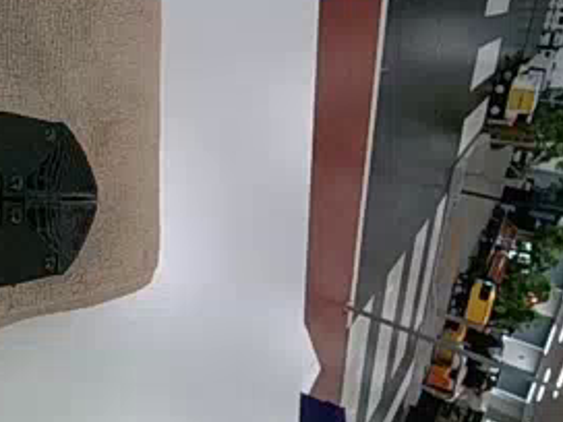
Query: How much distance separates the camera from the surface at <139, 336>? Measure in millimetres. Answer in JSON.
Result: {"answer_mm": 347}
Query: Which has the larger distance to the camera, the surface at <168, 96> or the surface at <423, 282>? Answer in JSON.
Result: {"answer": "surface at <423, 282>"}
Query: Given the towel near <54, 44> and the surface at <361, 263>, return the one closer to the camera. Answer in JSON.
Result: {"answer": "towel near <54, 44>"}
Query: If I'm looking through this camera, how far away is the surface at <520, 98>? Measure in millimetres. Answer in JSON.
Result: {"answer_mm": 7881}
Query: Estimate how far from the lens the surface at <301, 274> is. Measure in millimetres. Answer in JSON.
Result: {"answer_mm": 594}
Query: I'd like the distance from the camera to the surface at <274, 408>. Measure in millimetres. Answer in JSON.
Result: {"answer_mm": 631}
